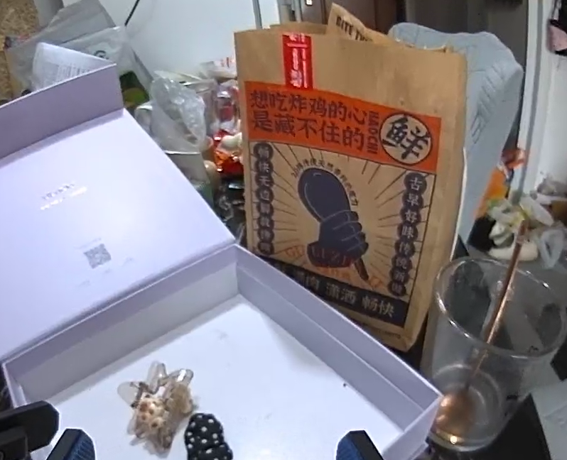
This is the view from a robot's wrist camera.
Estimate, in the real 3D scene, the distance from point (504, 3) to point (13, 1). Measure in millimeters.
About 2133 mm apart.
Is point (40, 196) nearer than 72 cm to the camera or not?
Yep.
